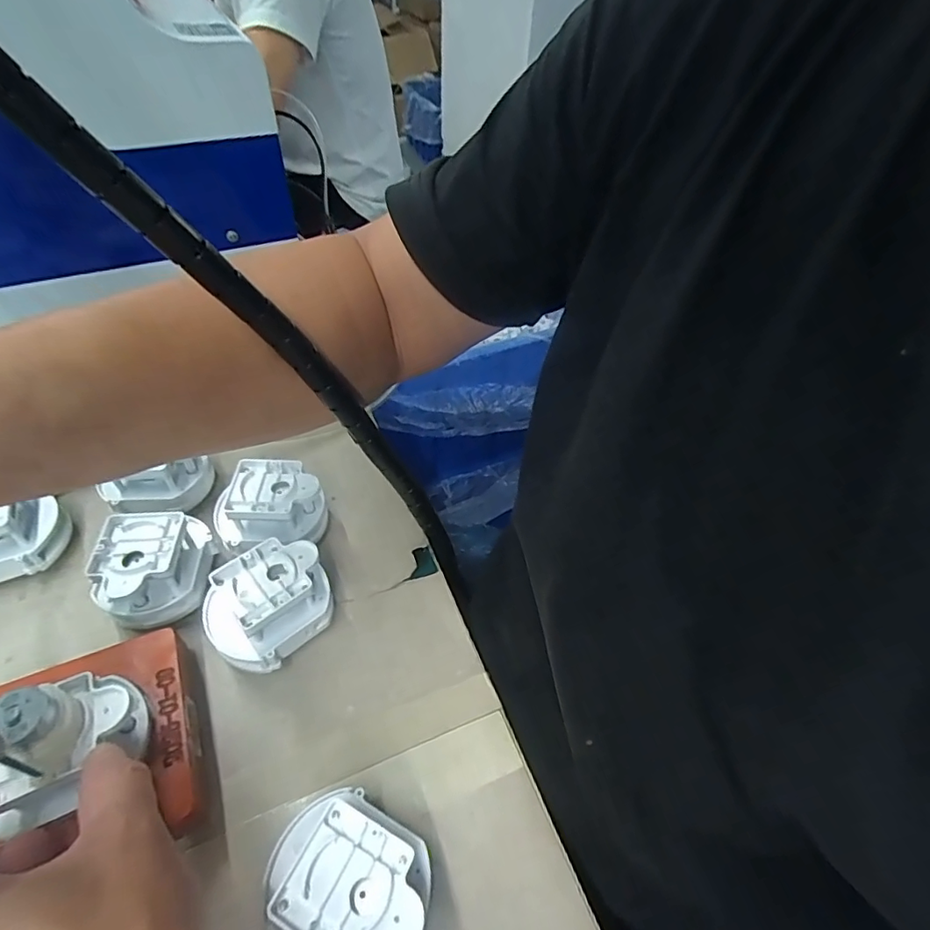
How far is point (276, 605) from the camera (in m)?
0.28
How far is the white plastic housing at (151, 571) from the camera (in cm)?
32.0
